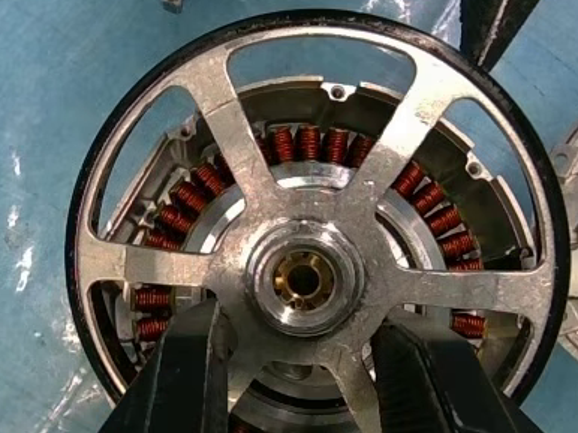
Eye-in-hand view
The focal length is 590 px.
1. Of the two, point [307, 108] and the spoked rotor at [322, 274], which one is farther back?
Probably point [307, 108].
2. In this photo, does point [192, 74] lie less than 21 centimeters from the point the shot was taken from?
Yes
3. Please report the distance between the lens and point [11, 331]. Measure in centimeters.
13.9 centimeters or so.
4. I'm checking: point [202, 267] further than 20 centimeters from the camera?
No
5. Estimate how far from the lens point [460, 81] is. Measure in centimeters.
Looks like 9.5 centimeters.
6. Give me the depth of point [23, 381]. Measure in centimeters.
Around 13.7 centimeters.
